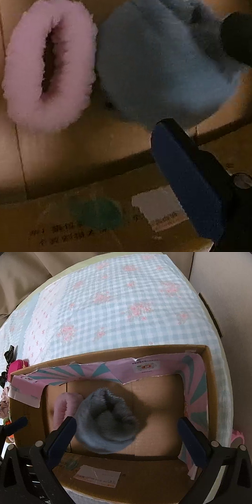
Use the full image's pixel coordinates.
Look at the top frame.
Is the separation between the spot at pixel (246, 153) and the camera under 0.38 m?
yes
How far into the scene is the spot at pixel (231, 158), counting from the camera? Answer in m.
About 0.188 m from the camera.
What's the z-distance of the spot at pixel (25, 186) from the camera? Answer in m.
Roughly 0.182 m.
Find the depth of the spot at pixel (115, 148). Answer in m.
The camera is 0.202 m from the spot at pixel (115, 148).
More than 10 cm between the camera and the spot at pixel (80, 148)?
yes
